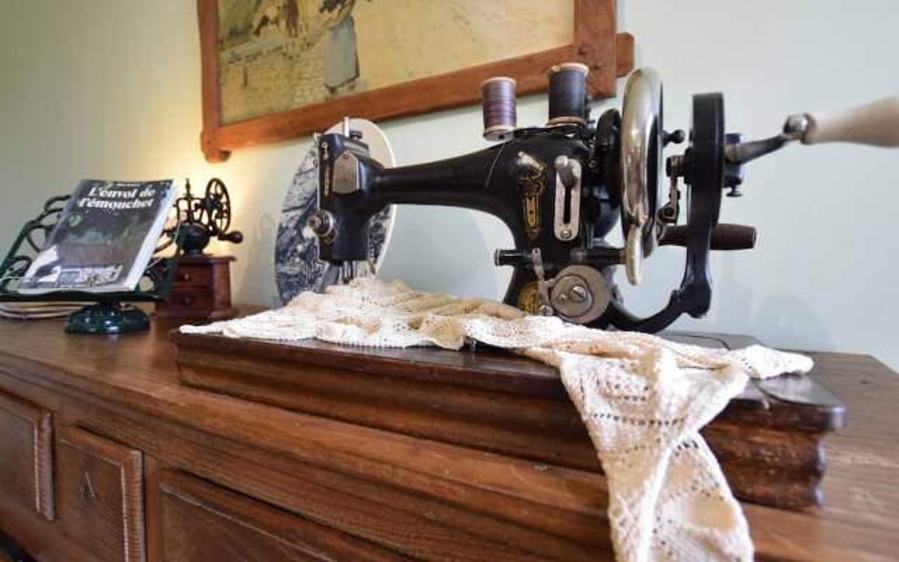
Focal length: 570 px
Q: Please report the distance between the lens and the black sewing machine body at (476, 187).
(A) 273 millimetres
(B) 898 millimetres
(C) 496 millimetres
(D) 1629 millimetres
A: C
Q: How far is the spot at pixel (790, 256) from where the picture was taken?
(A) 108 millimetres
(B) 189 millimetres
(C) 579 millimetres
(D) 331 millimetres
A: C
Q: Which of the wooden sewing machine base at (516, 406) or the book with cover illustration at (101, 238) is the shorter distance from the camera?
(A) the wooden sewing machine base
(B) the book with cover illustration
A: A
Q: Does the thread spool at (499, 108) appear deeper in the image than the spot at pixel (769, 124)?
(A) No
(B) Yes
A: A
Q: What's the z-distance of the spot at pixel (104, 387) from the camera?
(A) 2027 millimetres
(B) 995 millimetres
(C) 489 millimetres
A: C
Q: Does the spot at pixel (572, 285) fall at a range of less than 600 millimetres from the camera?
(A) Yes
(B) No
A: A
